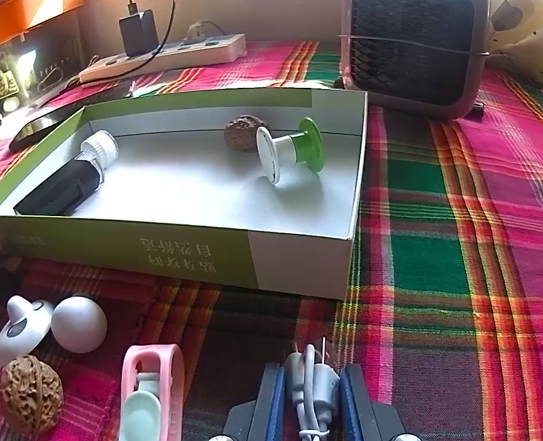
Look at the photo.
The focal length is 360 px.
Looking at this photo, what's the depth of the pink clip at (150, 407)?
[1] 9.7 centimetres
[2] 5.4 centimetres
1
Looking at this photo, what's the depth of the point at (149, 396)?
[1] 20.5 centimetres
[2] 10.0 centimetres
2
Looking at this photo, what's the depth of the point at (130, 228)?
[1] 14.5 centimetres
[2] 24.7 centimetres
1
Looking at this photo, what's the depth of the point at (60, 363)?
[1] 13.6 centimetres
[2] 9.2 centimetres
1
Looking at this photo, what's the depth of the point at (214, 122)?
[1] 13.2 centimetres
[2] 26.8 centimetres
2
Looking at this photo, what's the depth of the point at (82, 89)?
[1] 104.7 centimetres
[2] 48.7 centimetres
2
